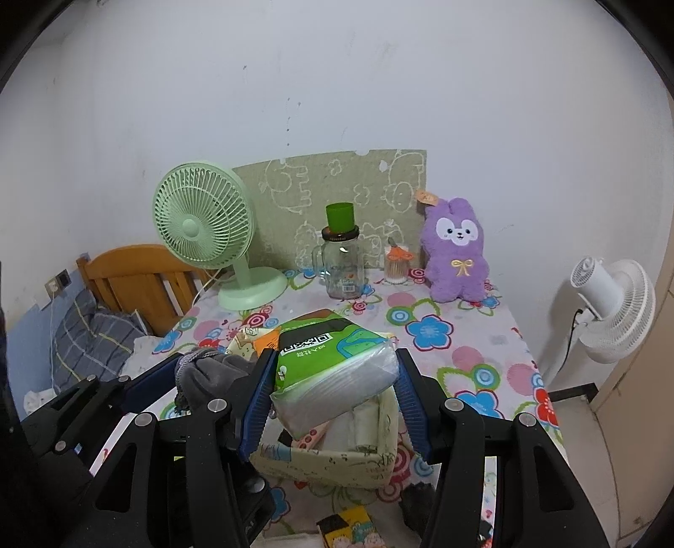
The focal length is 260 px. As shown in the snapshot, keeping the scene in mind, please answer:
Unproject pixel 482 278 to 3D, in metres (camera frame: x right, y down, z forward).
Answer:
(0.296, -0.020, 0.459)

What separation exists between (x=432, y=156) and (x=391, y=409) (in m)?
0.50

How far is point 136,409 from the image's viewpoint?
4.04 inches

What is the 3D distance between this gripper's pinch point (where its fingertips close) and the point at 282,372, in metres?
0.04

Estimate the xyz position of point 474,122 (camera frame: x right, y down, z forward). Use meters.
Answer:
(0.302, -0.360, 0.416)

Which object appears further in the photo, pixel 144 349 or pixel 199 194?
pixel 144 349

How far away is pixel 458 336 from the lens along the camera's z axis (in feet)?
1.31

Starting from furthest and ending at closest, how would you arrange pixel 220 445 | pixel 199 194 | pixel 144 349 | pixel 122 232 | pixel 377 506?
pixel 122 232 → pixel 144 349 → pixel 199 194 → pixel 377 506 → pixel 220 445

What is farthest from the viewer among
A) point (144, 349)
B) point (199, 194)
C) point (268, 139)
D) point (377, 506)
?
point (144, 349)

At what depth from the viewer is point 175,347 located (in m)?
0.44

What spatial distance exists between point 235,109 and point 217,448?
66.3 centimetres

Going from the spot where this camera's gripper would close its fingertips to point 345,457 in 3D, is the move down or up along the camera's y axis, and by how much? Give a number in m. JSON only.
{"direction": "down", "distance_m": 0.093}

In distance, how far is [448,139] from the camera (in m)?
0.45

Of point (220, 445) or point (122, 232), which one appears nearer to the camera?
point (220, 445)

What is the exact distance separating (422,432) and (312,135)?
580 mm

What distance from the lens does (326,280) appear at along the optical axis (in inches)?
20.56

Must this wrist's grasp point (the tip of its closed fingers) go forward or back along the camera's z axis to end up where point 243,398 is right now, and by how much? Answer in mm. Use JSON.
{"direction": "back", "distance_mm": 51}

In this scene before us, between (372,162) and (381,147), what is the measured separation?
1.55 inches

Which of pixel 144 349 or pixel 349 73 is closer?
pixel 349 73

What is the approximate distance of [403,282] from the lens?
563 millimetres

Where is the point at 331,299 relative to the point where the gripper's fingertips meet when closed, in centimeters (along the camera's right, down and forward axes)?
(-0.8, -1.6, 40.9)

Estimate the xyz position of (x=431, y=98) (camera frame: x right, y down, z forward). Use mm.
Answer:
(204, -401, 409)

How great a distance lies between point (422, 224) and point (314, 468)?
53.5cm

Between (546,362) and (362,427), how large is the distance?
893 millimetres

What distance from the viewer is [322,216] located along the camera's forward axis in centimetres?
59.8

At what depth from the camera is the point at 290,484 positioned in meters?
0.23

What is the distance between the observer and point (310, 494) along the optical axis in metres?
0.21
